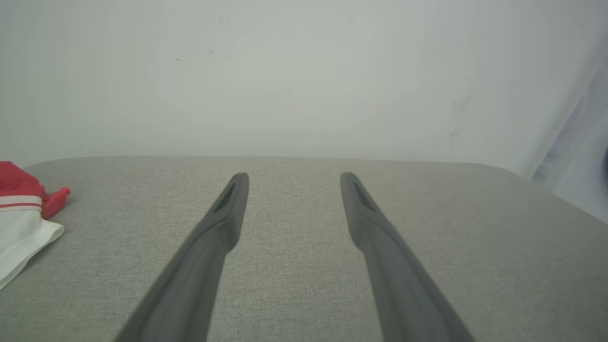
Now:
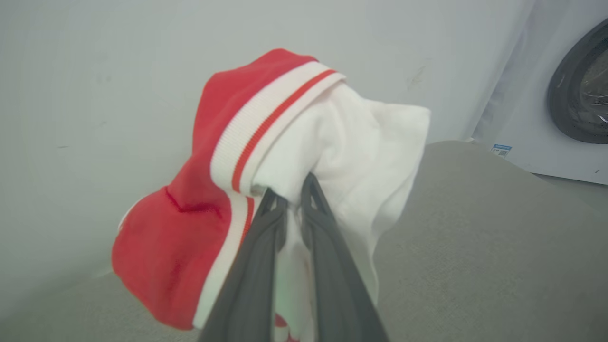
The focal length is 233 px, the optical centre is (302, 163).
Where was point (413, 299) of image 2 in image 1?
[413, 223]
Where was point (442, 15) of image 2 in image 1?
[495, 50]
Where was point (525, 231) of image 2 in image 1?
[549, 224]
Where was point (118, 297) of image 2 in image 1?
[173, 162]
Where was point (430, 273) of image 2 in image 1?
[435, 215]
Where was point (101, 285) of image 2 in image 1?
[163, 156]
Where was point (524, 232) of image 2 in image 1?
[548, 224]
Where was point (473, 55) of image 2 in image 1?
[527, 99]
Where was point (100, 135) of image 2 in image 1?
[202, 65]
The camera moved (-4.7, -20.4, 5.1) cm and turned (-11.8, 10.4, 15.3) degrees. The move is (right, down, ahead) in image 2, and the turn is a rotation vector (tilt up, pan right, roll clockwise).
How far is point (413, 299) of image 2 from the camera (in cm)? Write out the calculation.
Match in image 1: (413, 223)
Lens distortion: small
Corrected for the turn = (413, 223) rotated by (11.8, -10.4, -15.3) degrees = (368, 149)
Shift in y = 149 - 299 = -150 px
Pixels from centre = 149 - 163 = -14 px
Depth = (focal length * move down - pixels from centre * move ahead) / shift = (233 * (-20.4) - (-14) * 5.1) / (-150) = (-4753.2 - (-71.4)) / (-150) = -4681.8 / (-150) = 31.2 cm
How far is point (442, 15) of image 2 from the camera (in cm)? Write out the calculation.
Match in image 1: (495, 50)
Lens distortion: too large to triangulate
Depth by eye ~ 61.2 cm
